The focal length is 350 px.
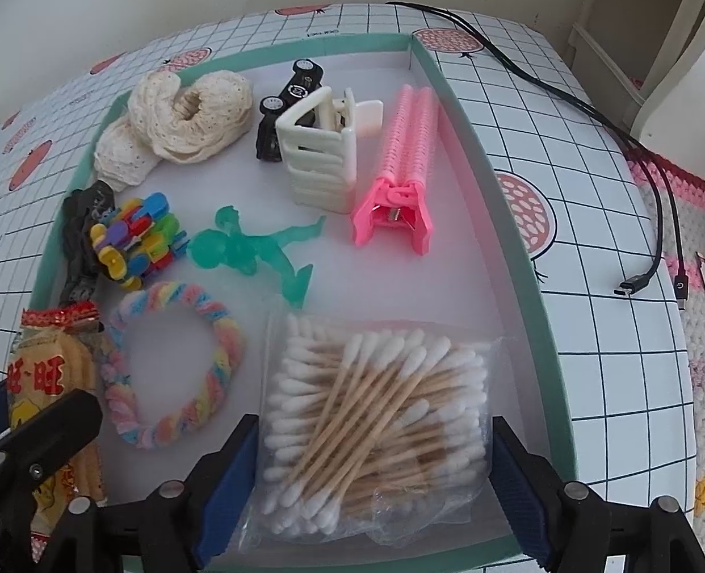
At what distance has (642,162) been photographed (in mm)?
173

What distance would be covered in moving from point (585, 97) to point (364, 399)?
11.83 inches

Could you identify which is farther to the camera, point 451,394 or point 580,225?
point 580,225

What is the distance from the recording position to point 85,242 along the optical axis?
122mm

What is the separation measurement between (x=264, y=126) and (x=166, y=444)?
148 mm

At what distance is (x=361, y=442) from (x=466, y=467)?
0.106 feet

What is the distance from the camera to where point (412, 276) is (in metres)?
0.144

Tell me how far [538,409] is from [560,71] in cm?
30.5

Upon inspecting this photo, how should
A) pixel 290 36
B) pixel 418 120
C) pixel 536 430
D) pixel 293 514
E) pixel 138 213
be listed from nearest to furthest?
pixel 293 514 < pixel 536 430 < pixel 138 213 < pixel 418 120 < pixel 290 36

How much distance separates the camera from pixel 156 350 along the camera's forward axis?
13.5cm

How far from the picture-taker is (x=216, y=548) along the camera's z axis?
2.34 inches

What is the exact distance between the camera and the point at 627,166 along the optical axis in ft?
0.591

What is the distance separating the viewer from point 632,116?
22.5 cm

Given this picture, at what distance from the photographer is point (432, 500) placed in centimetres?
8.5

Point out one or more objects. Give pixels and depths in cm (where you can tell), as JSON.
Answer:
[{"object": "black USB cable", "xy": [642, 153]}, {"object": "grid-patterned tablecloth", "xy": [580, 164], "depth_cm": 17.9}]

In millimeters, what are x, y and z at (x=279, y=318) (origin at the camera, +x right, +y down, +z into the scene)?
(-28, 12, 132)

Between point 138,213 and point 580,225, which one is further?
point 580,225

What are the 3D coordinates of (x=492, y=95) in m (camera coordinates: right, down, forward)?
(0.097, -0.140, 0.210)
